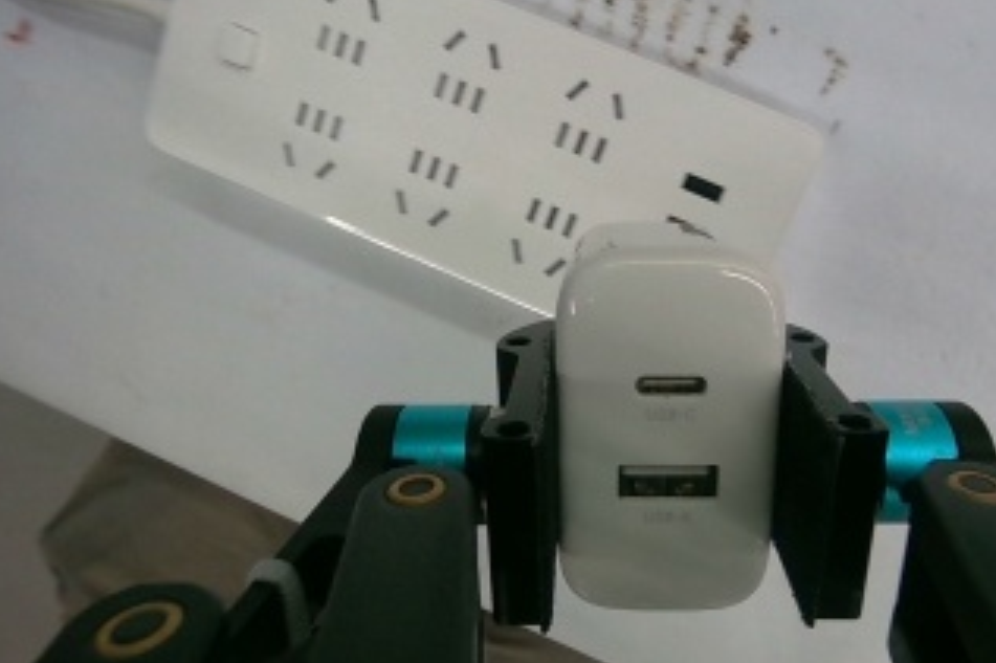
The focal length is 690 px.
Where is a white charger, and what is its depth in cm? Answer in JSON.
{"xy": [670, 306], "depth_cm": 8.8}
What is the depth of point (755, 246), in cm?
21.0
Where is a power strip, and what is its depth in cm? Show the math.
Location: (419, 111)
Edges: (170, 16), (766, 253)
Size in pixels = √((766 - 170)² + (253 - 16)²) = 641 px
True size ≈ 20.8 cm
Distance from the camera = focal length × true size / size in pixels = 690 × 20.8 / 641 = 22.4 cm
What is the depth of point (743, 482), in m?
0.094
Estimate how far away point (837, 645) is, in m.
0.262
